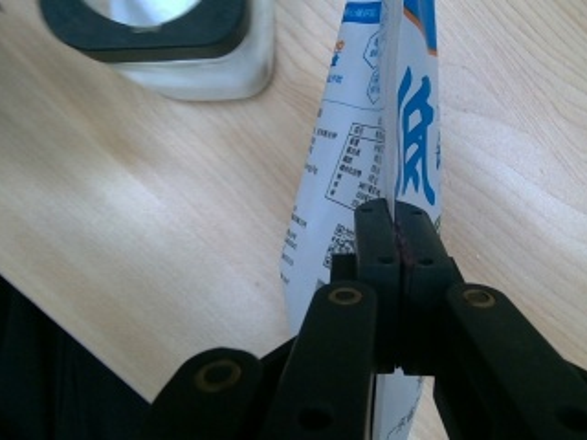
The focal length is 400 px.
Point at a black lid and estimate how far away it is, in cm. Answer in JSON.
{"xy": [206, 32], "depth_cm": 14.5}
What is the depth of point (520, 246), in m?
0.237
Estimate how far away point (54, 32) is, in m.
0.142
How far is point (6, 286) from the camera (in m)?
0.243
